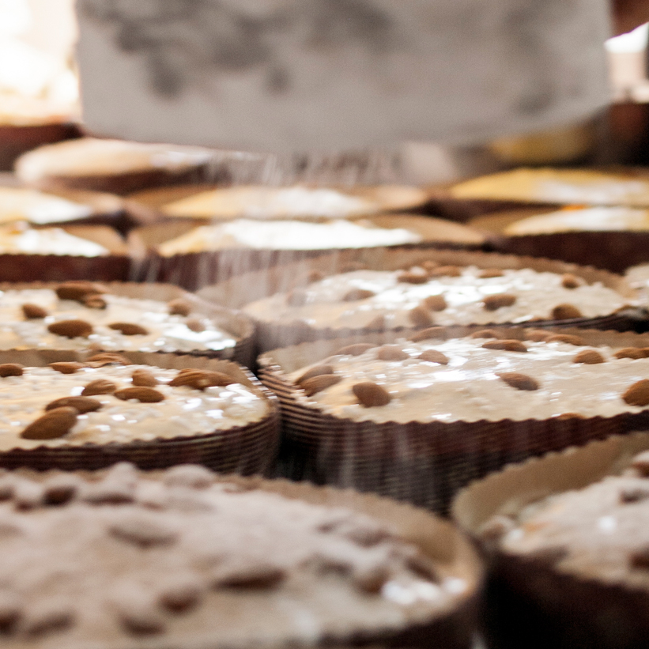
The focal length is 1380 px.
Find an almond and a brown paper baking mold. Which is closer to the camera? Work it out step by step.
Almond: at (200, 379), depth ≈ 49.0 cm
Brown paper baking mold: at (403, 261), depth ≈ 67.9 cm
Compare the depths: 49.0 < 67.9
Closer: almond
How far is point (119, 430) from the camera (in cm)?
44.9
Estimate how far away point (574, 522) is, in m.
0.407
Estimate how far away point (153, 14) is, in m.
0.425
